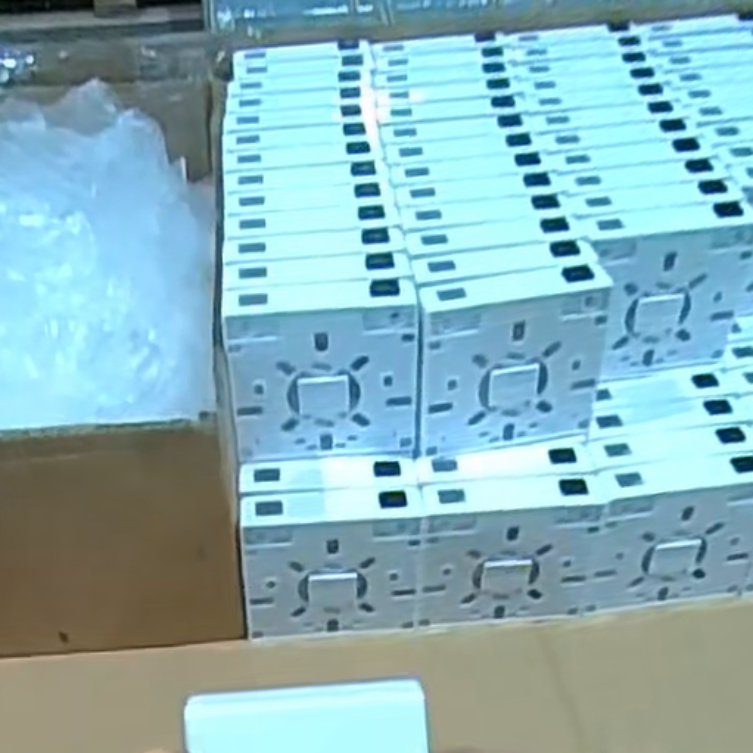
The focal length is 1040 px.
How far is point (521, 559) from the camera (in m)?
0.508
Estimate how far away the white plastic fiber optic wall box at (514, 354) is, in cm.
49.0
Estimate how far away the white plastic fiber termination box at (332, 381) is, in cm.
48.6
